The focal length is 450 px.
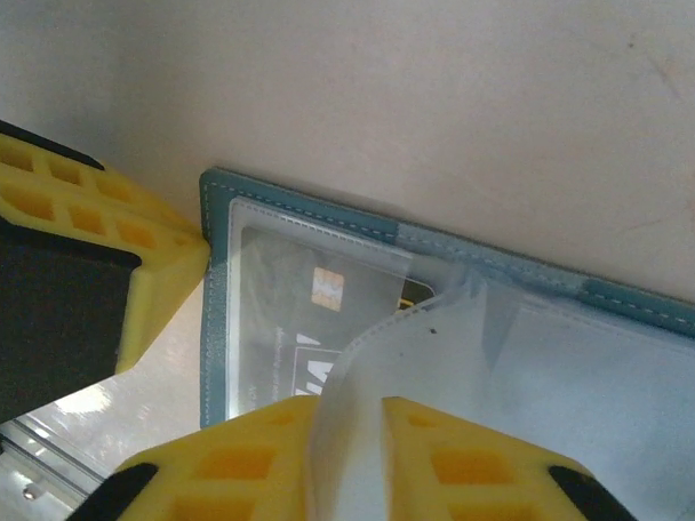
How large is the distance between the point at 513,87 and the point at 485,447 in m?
0.07

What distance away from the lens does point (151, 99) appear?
123mm

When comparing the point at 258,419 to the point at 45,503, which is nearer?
the point at 258,419

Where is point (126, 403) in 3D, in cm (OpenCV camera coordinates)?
(-10.0, 6.5, 20.2)

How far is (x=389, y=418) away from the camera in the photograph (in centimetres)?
8.0

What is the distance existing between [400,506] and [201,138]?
0.330ft

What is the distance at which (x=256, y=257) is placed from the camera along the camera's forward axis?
12.7 cm

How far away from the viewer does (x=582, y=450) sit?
111 millimetres

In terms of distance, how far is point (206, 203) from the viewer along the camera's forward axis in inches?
5.09

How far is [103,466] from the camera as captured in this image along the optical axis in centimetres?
24.4

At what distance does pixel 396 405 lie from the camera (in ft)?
0.28

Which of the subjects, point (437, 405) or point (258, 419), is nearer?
point (258, 419)

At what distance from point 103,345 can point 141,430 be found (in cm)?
12.3

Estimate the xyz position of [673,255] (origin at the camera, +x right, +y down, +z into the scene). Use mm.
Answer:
(65, -1, 89)

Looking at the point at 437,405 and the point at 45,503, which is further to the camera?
the point at 45,503

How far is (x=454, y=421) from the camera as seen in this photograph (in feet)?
0.26

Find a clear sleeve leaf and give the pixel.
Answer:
(358, 394)

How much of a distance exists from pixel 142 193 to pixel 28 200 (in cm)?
3.7
